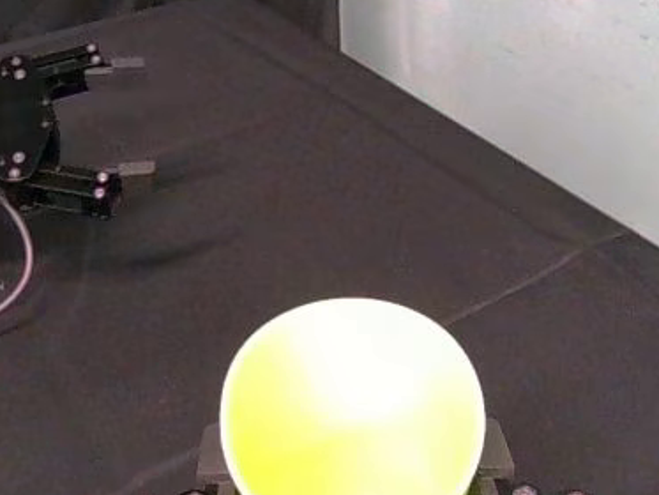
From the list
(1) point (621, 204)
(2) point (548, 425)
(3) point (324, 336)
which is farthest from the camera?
(1) point (621, 204)

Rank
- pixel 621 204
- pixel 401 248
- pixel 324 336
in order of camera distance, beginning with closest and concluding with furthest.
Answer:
pixel 324 336 → pixel 401 248 → pixel 621 204

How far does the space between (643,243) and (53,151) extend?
352mm

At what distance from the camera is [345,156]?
21.16 inches

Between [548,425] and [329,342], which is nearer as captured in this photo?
[329,342]

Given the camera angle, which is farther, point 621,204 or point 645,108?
point 621,204

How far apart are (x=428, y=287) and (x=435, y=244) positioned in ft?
0.139

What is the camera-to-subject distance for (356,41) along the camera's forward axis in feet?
3.985

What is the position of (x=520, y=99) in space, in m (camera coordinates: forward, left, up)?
(0.907, -0.240, 0.184)

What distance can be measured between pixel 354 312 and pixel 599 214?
0.335m

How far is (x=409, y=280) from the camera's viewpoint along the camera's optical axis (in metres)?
0.421

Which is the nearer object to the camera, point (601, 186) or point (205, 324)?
point (205, 324)

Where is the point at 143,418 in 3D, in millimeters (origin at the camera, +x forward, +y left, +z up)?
(342, 94, -86)

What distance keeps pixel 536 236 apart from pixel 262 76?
31.8 cm

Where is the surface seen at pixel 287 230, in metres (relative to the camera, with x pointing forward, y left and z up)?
(0.465, 0.028, 0.010)

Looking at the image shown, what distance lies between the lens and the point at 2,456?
32.5cm

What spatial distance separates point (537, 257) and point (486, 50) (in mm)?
565

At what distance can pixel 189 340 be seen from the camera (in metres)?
0.385

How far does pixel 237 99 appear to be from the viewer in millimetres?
621

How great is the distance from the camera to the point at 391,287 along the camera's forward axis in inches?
16.41

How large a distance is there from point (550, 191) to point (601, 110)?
1.175 ft

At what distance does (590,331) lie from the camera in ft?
1.248

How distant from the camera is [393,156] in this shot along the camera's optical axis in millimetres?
535
